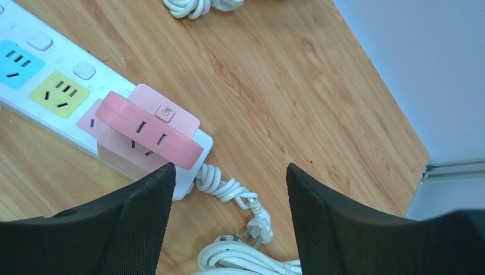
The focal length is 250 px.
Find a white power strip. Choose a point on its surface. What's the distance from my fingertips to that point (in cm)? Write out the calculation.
Where the fingertips would meet: at (230, 168), depth: about 14.9 cm
White power strip: at (64, 58), depth: about 22.5 cm
Forward = object depth - fingertip depth = 22.5 - 14.9 = 7.6 cm
Right of the fingertips: about -15.6 cm
Down from the fingertips: about -9.1 cm
Total distance = sqrt(forward^2 + right^2 + down^2) = sqrt(7.6^2 + (-15.6)^2 + (-9.1)^2) = 19.6 cm
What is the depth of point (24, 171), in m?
0.22
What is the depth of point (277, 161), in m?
0.35
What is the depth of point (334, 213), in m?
0.07
